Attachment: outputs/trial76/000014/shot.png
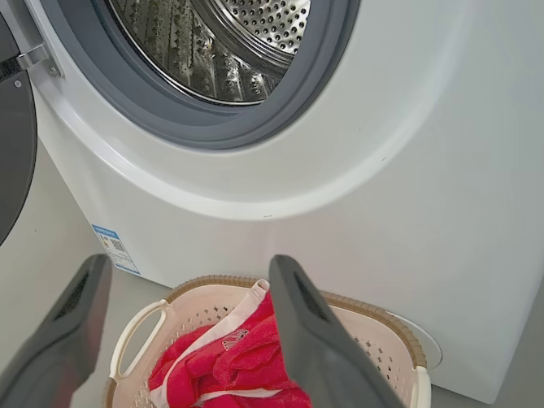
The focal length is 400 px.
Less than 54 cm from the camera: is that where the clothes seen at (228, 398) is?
yes
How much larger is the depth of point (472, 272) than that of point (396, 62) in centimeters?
6.7 cm
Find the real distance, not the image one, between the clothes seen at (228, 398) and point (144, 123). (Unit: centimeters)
30.5 cm
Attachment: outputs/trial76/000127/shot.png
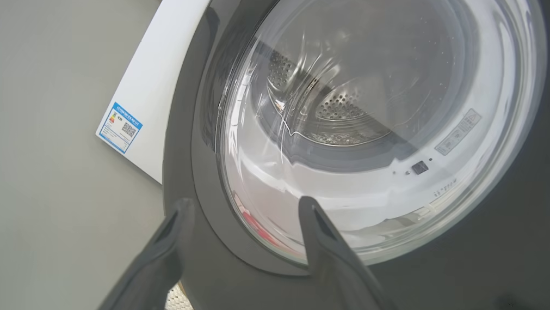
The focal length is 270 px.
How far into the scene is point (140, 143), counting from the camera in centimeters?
55.1 cm
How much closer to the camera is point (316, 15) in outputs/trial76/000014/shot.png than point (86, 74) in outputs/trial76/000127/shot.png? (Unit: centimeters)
36.7 cm
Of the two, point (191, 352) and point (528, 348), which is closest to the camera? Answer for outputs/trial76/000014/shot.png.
point (191, 352)
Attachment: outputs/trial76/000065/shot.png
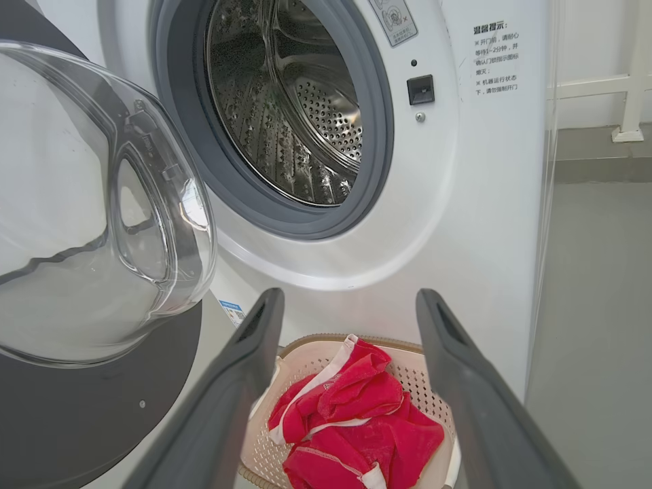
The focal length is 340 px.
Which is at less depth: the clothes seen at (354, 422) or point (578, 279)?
the clothes seen at (354, 422)
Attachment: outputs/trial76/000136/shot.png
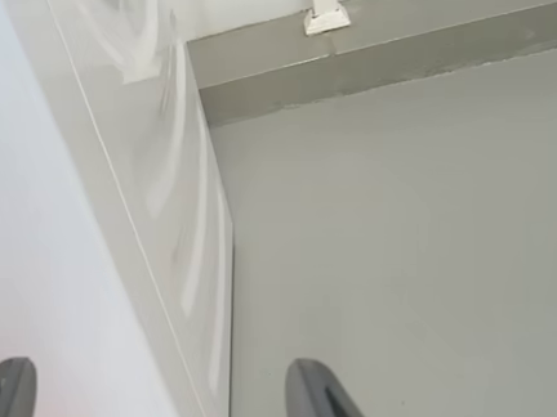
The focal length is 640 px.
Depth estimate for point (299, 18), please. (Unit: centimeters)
117.9 cm
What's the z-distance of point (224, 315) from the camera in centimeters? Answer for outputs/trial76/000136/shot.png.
64.6 cm
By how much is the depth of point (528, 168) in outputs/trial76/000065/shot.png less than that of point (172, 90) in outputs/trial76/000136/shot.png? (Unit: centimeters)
31.9 cm
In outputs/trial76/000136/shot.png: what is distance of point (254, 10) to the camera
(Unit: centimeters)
117.3 cm
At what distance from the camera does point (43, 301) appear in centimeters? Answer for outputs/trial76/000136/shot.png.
34.5 cm
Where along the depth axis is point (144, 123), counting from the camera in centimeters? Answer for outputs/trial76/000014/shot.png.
42.8 cm
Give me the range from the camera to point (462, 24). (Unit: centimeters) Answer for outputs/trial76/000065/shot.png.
22.3 cm
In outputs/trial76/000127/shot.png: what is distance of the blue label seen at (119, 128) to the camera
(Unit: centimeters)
53.7 cm
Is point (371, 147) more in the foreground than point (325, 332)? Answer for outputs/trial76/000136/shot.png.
no
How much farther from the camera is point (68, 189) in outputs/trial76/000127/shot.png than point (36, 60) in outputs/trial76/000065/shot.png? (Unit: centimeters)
23.2 cm
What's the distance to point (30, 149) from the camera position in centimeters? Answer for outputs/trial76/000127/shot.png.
46.2 cm
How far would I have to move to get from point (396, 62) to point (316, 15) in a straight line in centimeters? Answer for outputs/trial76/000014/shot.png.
6.0 cm
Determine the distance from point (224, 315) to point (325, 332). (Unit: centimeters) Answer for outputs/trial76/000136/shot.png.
10.6 cm
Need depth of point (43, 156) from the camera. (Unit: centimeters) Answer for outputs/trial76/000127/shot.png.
47.5 cm
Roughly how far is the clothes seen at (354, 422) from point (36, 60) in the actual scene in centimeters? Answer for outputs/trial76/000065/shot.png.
48.6 cm
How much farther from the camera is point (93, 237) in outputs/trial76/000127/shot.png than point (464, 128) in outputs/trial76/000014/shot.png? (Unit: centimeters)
18.7 cm
